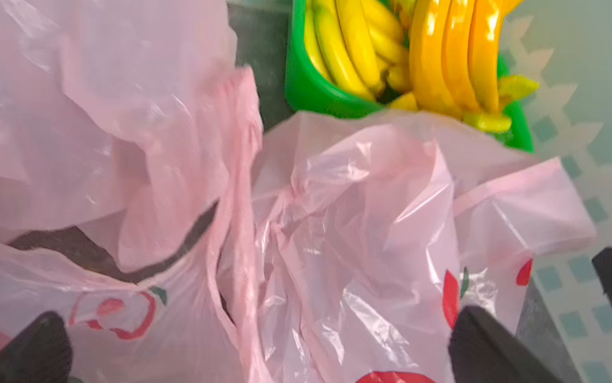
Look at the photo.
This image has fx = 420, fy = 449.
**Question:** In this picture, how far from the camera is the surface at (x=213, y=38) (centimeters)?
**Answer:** Approximately 25.8 cm.

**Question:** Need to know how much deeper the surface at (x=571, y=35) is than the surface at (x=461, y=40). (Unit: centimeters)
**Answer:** Approximately 11.7 cm.

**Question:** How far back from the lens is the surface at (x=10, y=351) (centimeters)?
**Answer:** Approximately 7.9 cm.

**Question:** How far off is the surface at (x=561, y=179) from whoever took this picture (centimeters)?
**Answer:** Approximately 36.6 cm.

